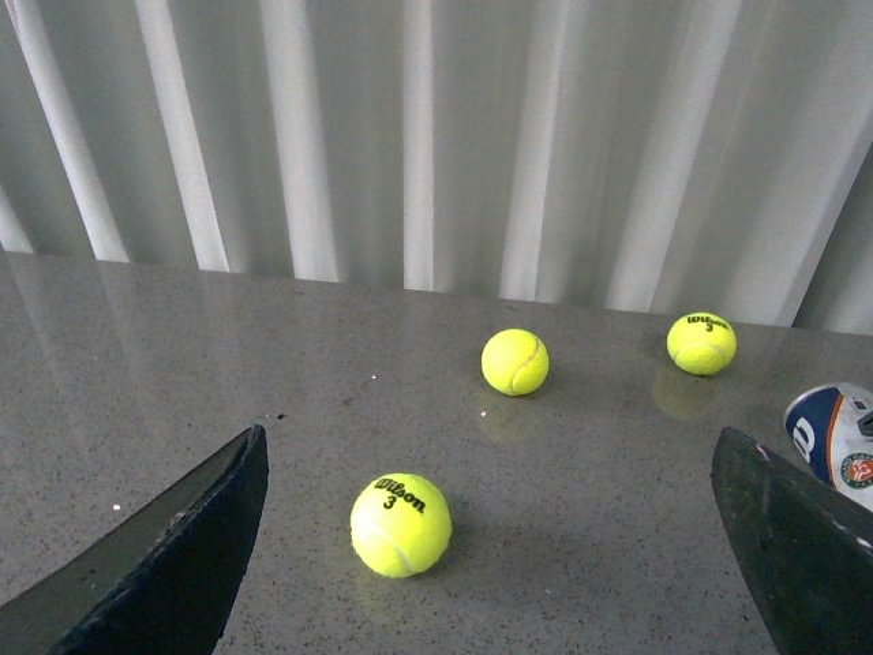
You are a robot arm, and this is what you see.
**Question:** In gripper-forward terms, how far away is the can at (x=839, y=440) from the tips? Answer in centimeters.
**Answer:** About 23.6 centimeters.

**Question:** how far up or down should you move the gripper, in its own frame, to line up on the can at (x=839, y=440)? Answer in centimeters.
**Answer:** 20.3 centimeters down.

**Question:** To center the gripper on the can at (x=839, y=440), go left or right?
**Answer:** Right!

